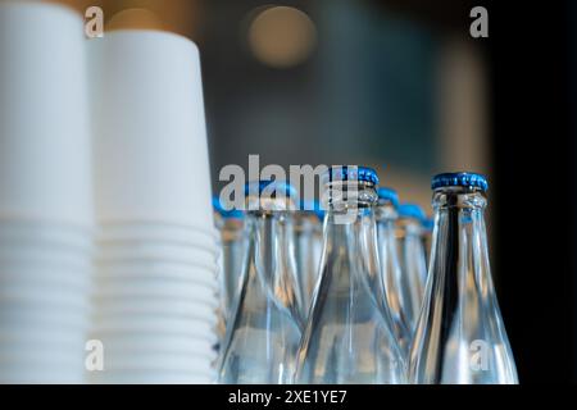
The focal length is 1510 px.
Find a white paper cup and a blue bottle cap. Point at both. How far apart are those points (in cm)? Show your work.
White paper cup: pixel (150, 130), depth: about 84.3 cm
Blue bottle cap: pixel (460, 181), depth: about 83.5 cm
Gap in the image plane: about 17.5 cm
Depth gap = 84.3 - 83.5 = 0.8 cm
Total distance = sqrt(gap in the image plane^2 + depth gap^2) = sqrt(17.5^2 + 0.8^2) = 17.5 cm
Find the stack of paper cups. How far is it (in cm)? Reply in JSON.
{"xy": [153, 210], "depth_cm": 83.5}
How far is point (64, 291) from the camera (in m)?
0.80
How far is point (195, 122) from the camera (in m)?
0.87
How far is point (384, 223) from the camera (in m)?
0.99
